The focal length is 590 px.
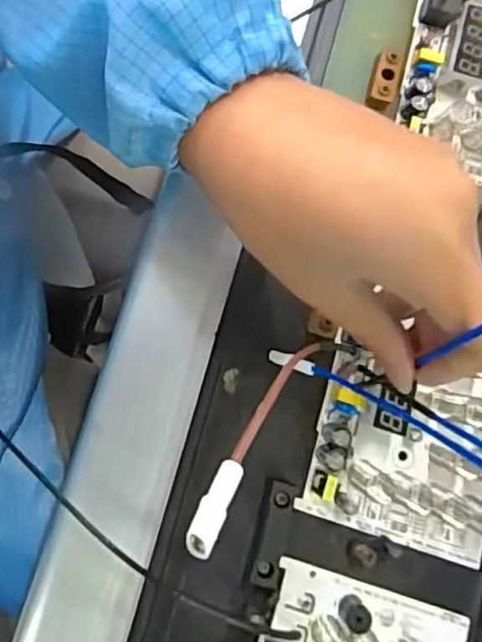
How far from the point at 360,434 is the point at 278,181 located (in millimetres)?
165

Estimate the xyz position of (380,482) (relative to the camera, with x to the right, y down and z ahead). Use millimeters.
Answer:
(63, 72, 313)

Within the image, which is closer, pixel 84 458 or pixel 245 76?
pixel 245 76

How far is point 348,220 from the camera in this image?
18.5 centimetres

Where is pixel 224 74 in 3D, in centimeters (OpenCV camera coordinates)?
(-0.5, -8.0, 18.0)

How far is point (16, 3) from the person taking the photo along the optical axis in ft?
0.635

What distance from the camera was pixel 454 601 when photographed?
1.056ft

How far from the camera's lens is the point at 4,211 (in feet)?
1.354

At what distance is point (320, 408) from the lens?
0.313m

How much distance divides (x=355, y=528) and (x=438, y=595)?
48 mm

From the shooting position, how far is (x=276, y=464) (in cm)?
31.2

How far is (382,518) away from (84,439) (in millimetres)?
147

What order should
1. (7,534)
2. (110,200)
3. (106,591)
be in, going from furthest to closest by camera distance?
(110,200)
(7,534)
(106,591)

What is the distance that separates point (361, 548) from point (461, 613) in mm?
58

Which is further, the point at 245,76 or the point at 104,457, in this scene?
the point at 104,457

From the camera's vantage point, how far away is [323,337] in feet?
1.009

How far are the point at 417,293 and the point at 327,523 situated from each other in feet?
0.533

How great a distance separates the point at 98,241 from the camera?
20.52 inches

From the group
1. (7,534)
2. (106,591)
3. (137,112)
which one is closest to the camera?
(137,112)

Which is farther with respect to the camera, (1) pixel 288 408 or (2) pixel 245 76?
(1) pixel 288 408

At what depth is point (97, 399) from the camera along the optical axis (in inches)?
12.03

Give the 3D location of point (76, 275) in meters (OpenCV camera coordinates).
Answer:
(-0.146, -0.042, 0.507)
